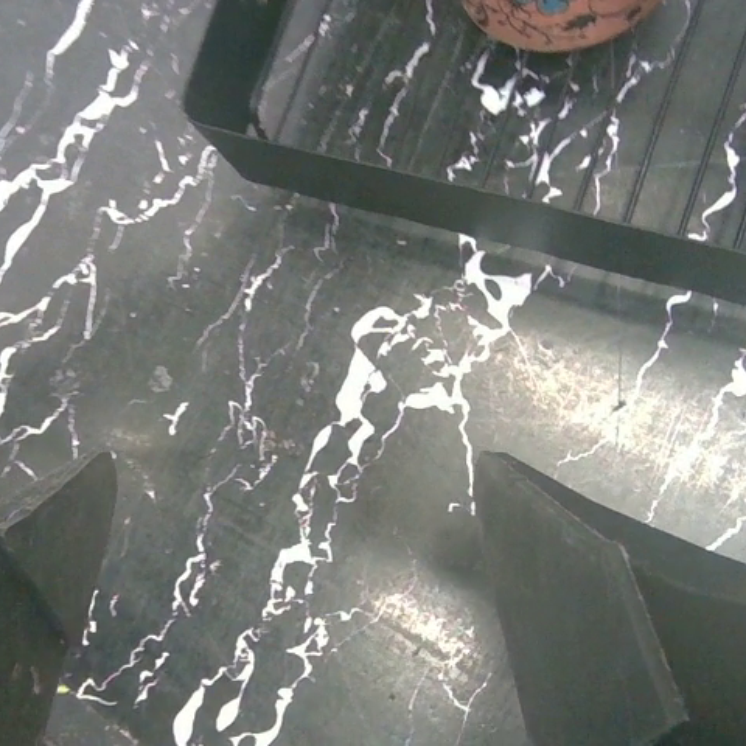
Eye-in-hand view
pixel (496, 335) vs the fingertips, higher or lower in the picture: higher
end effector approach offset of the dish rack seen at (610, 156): 0.152 m
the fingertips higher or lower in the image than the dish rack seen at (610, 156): lower
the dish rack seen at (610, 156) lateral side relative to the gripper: right
